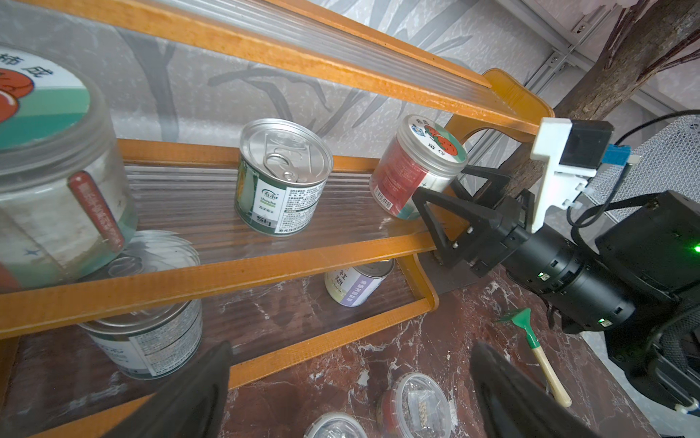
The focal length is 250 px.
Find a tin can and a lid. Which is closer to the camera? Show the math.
Tin can: at (351, 283), depth ~ 31.8 cm
Lid: at (283, 149), depth ~ 19.8 cm
Depths: 19.8 < 31.8
Closer: lid
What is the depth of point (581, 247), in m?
0.230
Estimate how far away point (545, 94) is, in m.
0.646
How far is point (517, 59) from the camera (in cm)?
59.2
